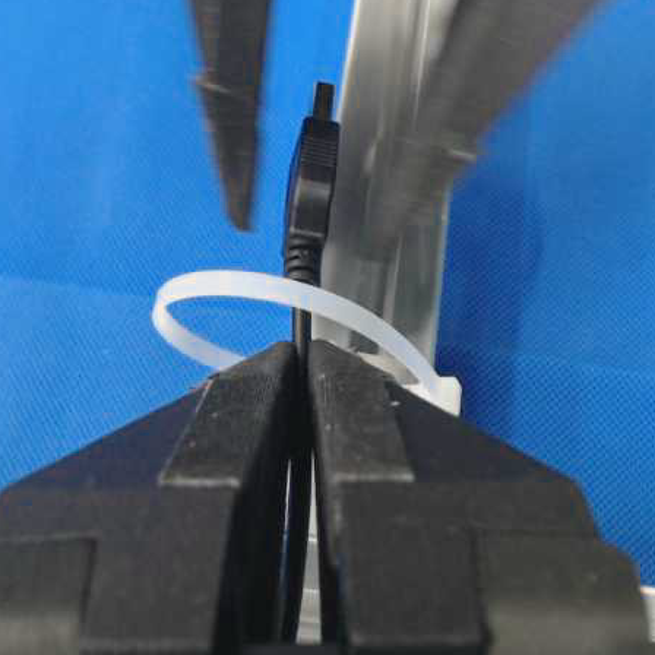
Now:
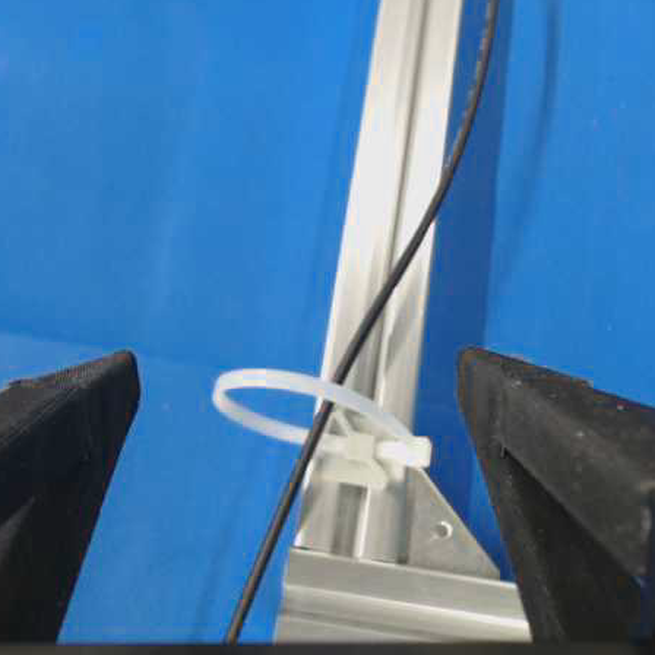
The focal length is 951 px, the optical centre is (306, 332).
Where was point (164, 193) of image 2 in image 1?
[109, 86]
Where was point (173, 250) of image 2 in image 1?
[120, 155]
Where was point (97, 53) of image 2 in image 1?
out of view
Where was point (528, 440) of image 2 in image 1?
on the gripper
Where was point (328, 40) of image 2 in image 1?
out of view
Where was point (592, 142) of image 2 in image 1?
[648, 17]
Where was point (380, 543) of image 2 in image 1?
hidden
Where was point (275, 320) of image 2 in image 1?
[251, 240]
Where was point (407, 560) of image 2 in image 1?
hidden
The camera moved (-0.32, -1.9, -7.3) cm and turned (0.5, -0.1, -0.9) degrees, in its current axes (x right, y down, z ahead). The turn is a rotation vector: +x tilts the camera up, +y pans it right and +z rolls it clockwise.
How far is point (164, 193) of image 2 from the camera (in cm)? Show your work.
Match in image 1: (109, 86)
Lens distortion: small
Without the rotation = (109, 86) rotated by (-0.5, 0.1, 0.9) degrees = (115, 92)
Shift in y = 92 - 193 = -101 px
Pixels from centre = 92 - 332 = -240 px
Depth = (focal length * move down - pixels from centre * move ahead) / shift = (951 * (-1.9) - (-240) * (-7.3)) / (-101) = (-1806.9 - 1752) / (-101) = -3558.9 / (-101) = 35.2 cm
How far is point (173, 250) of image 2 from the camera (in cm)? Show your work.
Match in image 1: (120, 155)
Lens distortion: small
Without the rotation = (120, 155) rotated by (-0.5, 0.1, 0.9) degrees = (125, 161)
Shift in y = 161 - 250 = -89 px
Pixels from centre = 161 - 332 = -171 px
Depth = (focal length * move down - pixels from centre * move ahead) / shift = (951 * (-1.9) - (-171) * (-7.3)) / (-89) = (-1806.9 - 1248.3) / (-89) = -3055.2 / (-89) = 34.3 cm
